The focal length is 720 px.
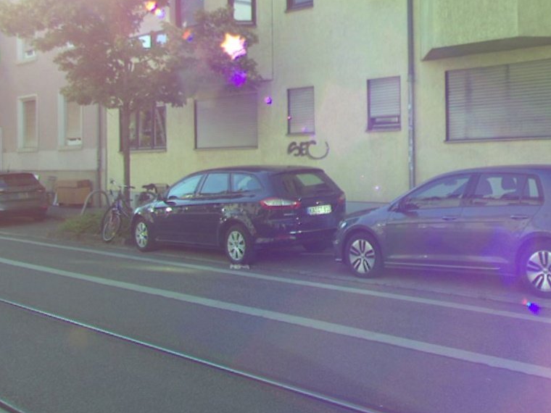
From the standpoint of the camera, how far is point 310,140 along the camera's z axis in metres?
15.7

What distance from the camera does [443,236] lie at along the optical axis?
877 centimetres

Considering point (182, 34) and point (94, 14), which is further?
point (94, 14)

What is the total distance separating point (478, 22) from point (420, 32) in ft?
6.88

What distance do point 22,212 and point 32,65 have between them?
8.06m

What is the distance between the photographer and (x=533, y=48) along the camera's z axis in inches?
456

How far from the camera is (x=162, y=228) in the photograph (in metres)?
12.9

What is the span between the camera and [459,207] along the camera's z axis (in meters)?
8.53

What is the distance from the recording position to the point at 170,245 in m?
12.6

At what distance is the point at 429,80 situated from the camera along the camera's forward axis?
13219 millimetres

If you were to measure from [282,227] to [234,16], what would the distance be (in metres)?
7.64

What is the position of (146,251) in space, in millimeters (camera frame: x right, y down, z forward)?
(-2298, 781, 13372)

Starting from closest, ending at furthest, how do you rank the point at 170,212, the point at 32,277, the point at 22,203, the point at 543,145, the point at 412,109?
the point at 32,277
the point at 543,145
the point at 170,212
the point at 412,109
the point at 22,203

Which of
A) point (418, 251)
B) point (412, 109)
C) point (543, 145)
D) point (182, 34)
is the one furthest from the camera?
point (182, 34)

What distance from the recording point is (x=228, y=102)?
17940 mm

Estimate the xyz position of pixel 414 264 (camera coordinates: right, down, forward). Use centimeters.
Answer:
(177, 71, 911)

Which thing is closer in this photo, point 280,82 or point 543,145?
point 543,145

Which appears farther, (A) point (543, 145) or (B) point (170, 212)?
(B) point (170, 212)

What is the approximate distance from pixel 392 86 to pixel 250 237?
15.7 feet

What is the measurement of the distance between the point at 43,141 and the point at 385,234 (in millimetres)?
19072

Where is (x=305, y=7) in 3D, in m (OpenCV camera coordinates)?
(0.67, -4.27, 15.69)

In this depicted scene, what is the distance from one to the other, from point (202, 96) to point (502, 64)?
8.70m

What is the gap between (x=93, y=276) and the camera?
34.1 feet
